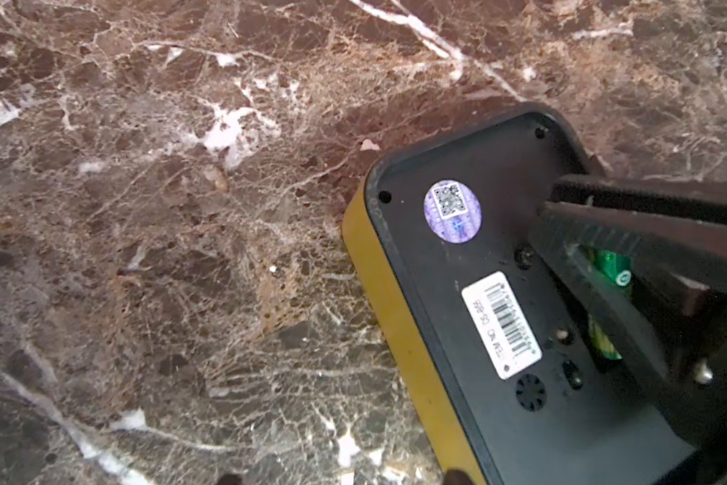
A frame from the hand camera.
Input: How broad is the round purple sticker? I need it in mm. No need to be exact.
Output: ~22 mm
Input: Judging from the image, how far is the green battery at pixel (613, 275) from the white barcode label at pixel (506, 333)? I need it in mm. No need to be exact.
Output: ~42 mm
